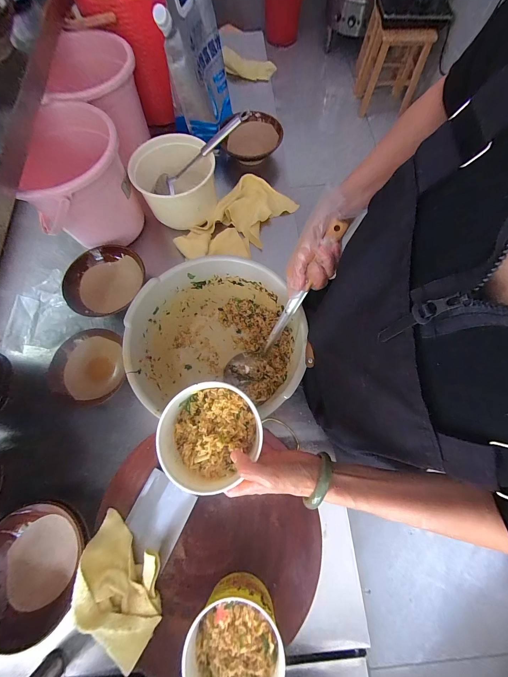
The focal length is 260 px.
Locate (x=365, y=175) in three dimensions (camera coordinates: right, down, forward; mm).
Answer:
(161, -236, 367)

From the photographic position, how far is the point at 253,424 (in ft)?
1.208

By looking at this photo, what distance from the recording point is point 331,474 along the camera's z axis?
0.326m

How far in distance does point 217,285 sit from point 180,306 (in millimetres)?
94

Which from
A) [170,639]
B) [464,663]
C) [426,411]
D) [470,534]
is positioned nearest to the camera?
[426,411]

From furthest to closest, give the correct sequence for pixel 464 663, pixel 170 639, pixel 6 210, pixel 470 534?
1. pixel 464 663
2. pixel 6 210
3. pixel 170 639
4. pixel 470 534

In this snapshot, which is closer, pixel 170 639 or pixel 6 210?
pixel 170 639

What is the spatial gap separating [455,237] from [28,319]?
0.829 meters

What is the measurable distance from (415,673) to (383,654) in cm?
14.2

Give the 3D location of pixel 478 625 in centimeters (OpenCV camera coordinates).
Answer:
(100.1, 127.5, 118.4)

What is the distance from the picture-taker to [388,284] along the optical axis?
20.6cm

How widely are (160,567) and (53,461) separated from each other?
30.6 centimetres

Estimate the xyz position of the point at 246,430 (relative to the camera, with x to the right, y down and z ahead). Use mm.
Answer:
(-9, 125, 362)

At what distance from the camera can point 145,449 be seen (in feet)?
1.701

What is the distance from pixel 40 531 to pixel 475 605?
1789 millimetres

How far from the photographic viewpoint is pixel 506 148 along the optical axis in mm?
136

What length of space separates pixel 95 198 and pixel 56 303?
0.906 feet

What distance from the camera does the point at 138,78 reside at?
716mm

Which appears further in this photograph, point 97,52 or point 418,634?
point 418,634

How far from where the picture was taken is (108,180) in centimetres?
54.4

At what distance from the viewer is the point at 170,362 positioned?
57.2 centimetres

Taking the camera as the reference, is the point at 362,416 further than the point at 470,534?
No

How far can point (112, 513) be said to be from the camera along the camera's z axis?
1.597 feet
